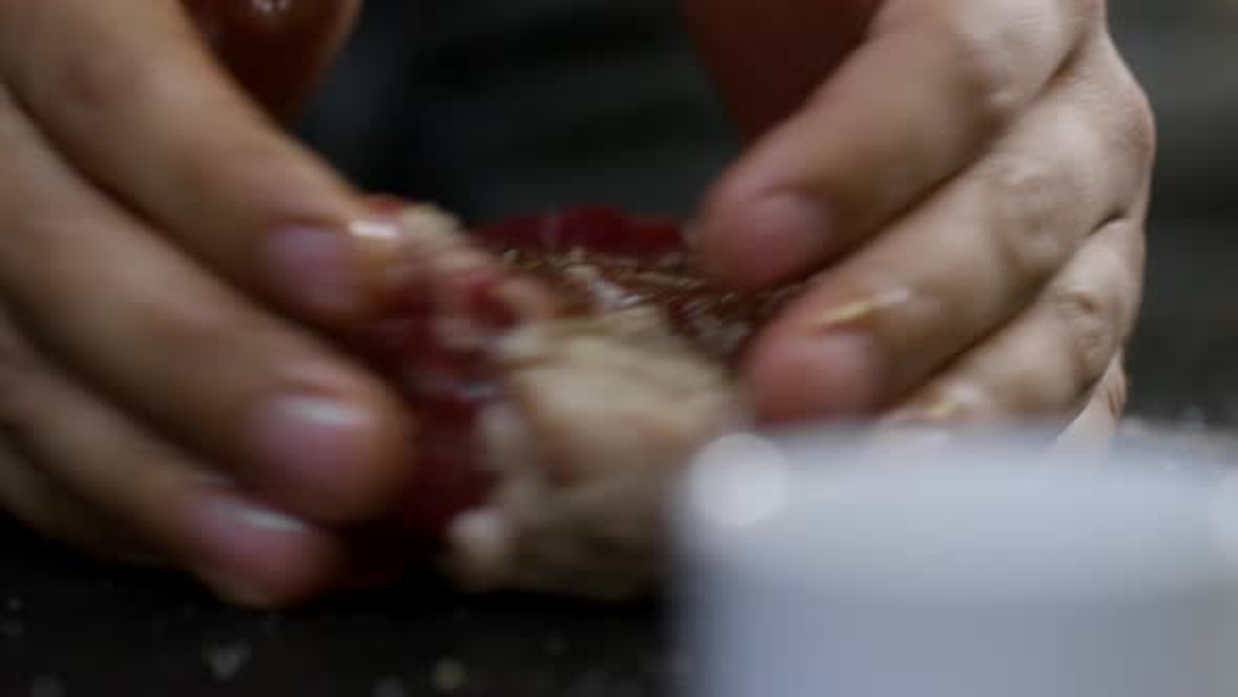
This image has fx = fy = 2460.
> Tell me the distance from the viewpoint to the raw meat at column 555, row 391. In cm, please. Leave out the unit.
33.4
